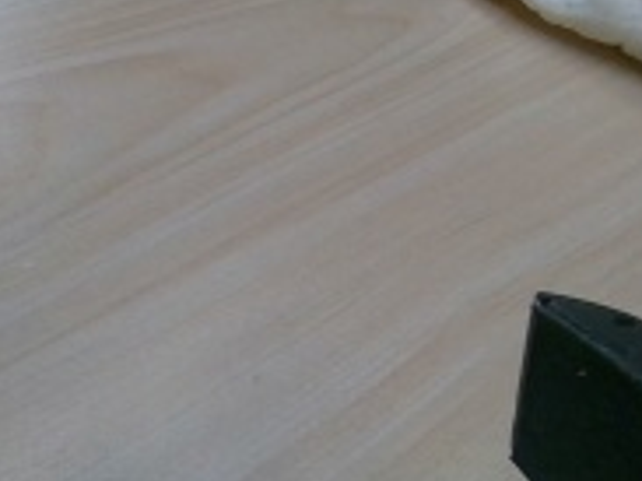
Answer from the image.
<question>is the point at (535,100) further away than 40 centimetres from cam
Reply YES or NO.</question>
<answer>NO.</answer>
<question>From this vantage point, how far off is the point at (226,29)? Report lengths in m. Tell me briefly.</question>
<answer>From the lens, the point at (226,29) is about 0.240 metres away.</answer>
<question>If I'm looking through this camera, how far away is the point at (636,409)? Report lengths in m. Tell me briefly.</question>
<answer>The point at (636,409) appears at a camera distance of 0.083 metres.</answer>
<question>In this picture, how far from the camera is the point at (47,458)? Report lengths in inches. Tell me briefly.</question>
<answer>The camera sees the point at (47,458) at a depth of 5.3 inches.</answer>
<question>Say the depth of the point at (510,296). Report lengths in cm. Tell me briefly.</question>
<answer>In this image, the depth of the point at (510,296) is roughly 20.2 centimetres.</answer>
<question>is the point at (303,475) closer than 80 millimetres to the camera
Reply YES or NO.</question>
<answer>NO.</answer>
